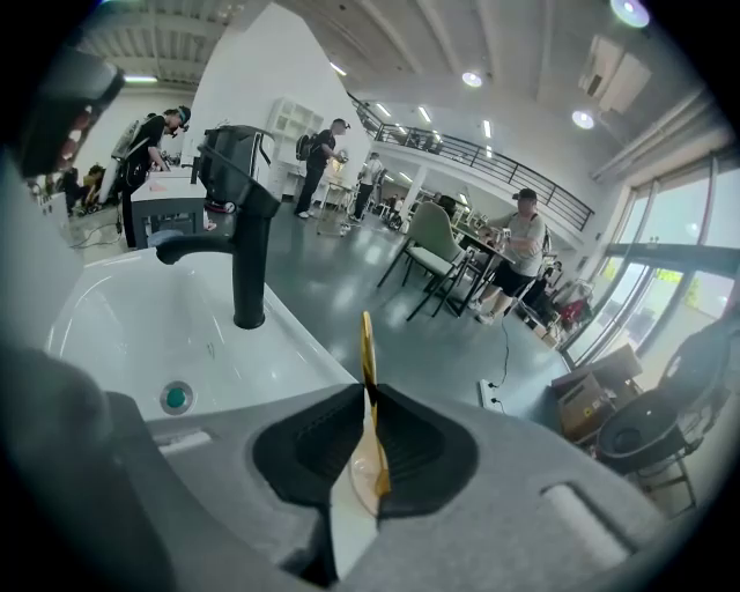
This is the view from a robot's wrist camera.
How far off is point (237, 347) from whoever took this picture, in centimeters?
18.8 centimeters.

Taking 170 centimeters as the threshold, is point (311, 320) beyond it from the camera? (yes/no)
No.

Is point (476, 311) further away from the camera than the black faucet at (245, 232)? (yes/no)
Yes.

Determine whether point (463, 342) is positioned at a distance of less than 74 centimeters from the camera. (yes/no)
No.

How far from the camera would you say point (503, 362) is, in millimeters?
1331 millimeters.

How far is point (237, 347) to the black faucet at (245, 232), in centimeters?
14.4 centimeters.

